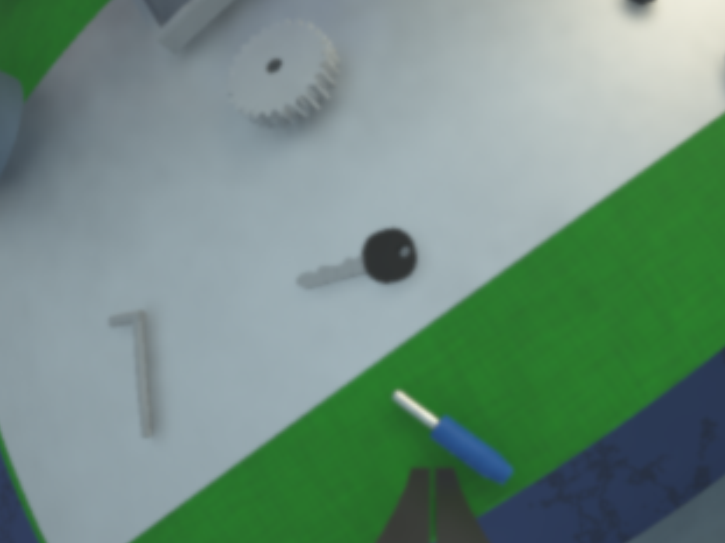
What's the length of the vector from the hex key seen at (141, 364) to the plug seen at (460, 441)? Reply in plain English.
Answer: Measured point to point, the hex key seen at (141, 364) and the plug seen at (460, 441) are 5.5 inches apart.
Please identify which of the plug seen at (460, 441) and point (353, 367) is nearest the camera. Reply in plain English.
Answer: Comparing the plug seen at (460, 441) with point (353, 367), the nearer to the camera is the plug seen at (460, 441).
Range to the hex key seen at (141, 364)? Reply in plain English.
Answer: The hex key seen at (141, 364) has a depth from the camera of 8.3 inches.
